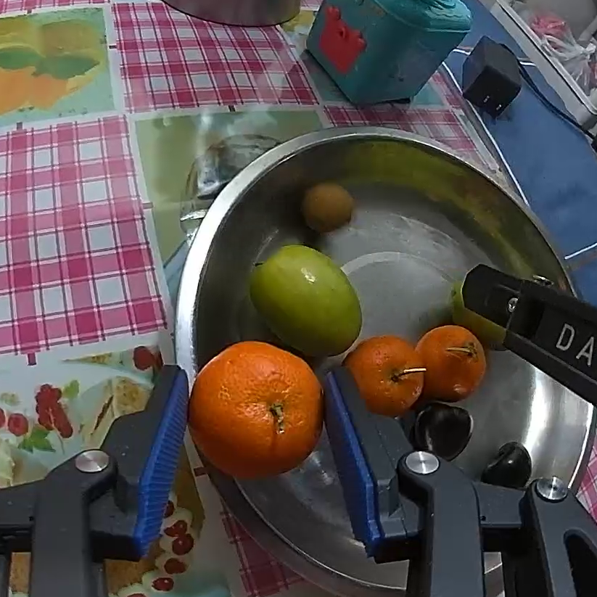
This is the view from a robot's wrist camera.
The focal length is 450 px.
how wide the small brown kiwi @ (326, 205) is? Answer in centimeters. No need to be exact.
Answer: That'd be about 3 centimeters.
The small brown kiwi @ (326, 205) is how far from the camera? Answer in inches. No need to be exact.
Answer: Close to 8 inches.
